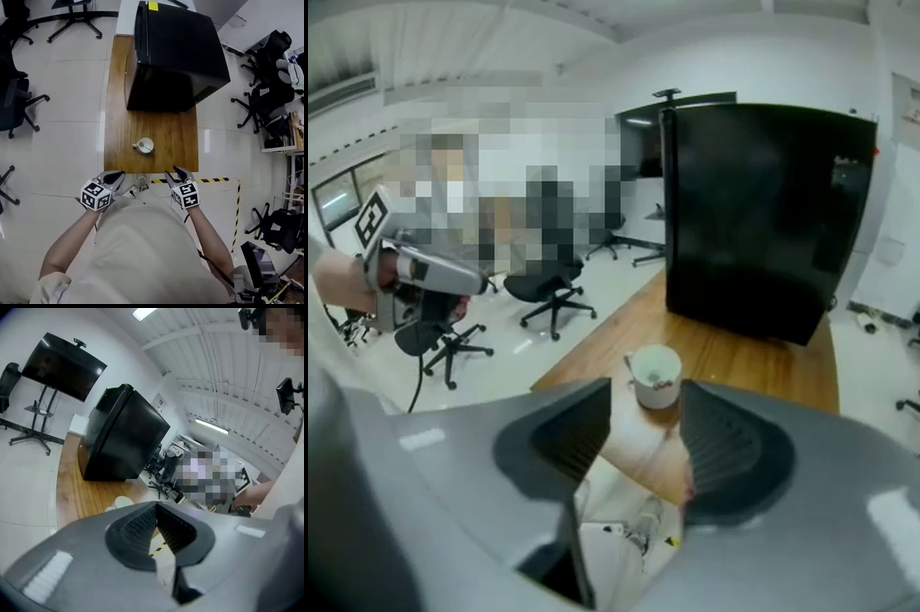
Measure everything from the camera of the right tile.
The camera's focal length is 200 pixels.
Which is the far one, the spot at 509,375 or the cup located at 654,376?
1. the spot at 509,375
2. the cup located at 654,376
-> 1
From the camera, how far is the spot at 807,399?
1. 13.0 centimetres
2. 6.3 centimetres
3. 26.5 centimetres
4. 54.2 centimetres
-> 3
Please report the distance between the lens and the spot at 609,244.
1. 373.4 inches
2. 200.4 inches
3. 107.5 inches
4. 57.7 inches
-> 3
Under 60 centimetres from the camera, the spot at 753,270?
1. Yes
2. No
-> 1
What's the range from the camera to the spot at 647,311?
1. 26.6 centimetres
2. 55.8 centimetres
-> 2
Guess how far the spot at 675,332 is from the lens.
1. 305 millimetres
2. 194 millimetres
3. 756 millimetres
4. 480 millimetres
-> 4
